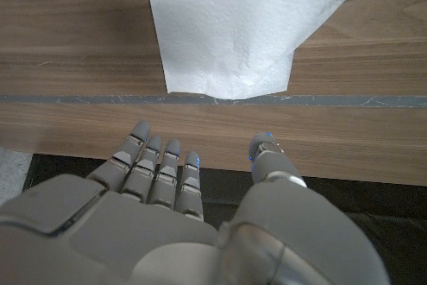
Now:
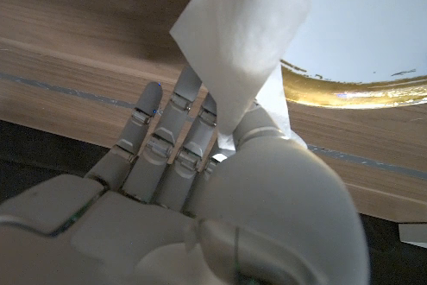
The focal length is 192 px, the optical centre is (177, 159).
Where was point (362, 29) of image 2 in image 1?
out of view
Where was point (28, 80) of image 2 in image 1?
[68, 97]
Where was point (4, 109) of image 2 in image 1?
[45, 140]
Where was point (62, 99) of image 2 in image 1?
[102, 113]
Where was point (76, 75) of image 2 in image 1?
[120, 74]
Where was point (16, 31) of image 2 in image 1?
[56, 32]
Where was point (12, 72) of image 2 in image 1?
[52, 92]
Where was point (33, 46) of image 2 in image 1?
[74, 47]
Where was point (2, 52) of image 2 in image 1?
[41, 67]
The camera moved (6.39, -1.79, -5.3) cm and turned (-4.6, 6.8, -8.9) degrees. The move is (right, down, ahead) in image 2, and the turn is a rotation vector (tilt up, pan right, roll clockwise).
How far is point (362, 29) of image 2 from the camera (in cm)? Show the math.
Match in image 1: out of view, so can't triangulate
Depth ~ 13.6 cm
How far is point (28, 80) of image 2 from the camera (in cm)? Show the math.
Match in image 1: (68, 97)
Lens distortion: small, but non-square pixels can throw off triangulation
Depth ~ 32.5 cm
